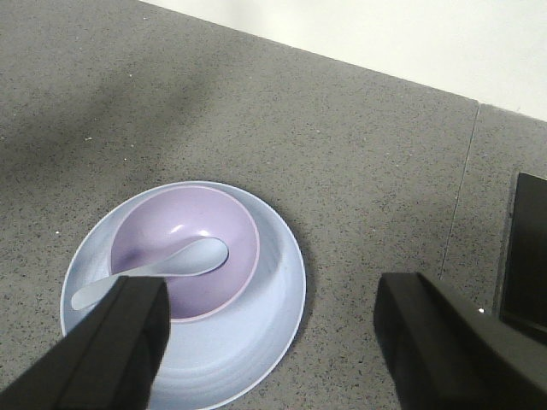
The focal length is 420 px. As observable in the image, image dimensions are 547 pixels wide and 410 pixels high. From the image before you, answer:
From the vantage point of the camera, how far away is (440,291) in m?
0.099

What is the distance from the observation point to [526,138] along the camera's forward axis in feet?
1.800

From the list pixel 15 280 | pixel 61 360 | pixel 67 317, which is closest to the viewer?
pixel 61 360

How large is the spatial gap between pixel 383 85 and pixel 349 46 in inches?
2.86

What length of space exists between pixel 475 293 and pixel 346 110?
0.890 ft

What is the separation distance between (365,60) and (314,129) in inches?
5.71

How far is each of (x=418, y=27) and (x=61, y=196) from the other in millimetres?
469

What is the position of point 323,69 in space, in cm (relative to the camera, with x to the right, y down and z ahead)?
(6.8, -17.4, 60.9)

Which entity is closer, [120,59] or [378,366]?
[378,366]

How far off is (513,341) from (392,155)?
459 millimetres

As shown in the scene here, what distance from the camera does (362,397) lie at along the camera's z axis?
1.204ft

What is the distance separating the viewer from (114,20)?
654mm

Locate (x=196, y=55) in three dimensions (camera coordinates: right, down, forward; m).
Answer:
(-0.116, -0.197, 0.616)

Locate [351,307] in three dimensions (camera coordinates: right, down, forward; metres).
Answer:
(0.073, 0.113, 0.411)

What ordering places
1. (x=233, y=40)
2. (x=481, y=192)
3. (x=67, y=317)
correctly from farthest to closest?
(x=233, y=40) → (x=481, y=192) → (x=67, y=317)

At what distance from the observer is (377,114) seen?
56.2 cm

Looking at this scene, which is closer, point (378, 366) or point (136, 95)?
point (378, 366)

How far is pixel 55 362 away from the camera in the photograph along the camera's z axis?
0.080m

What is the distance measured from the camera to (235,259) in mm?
416

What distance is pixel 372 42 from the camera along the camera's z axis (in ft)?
1.894

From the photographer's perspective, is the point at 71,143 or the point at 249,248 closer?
the point at 249,248

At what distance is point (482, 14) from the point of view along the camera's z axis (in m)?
0.495

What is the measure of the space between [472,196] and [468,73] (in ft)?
0.565
